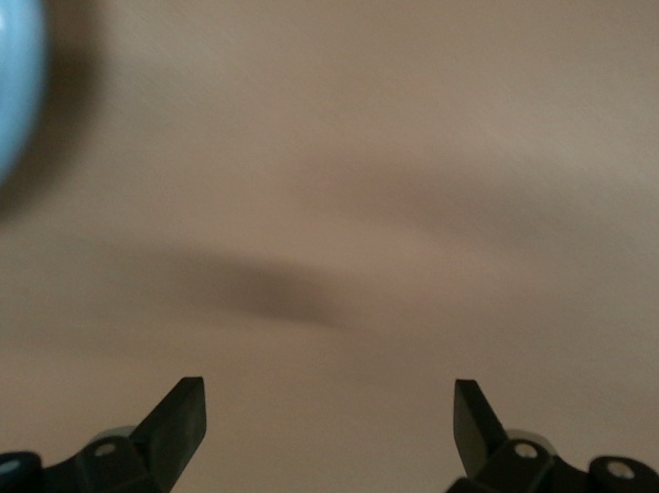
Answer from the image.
how far from the blue plate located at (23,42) are the gripper tips right now
(Unit: inches) ~7.0 inches
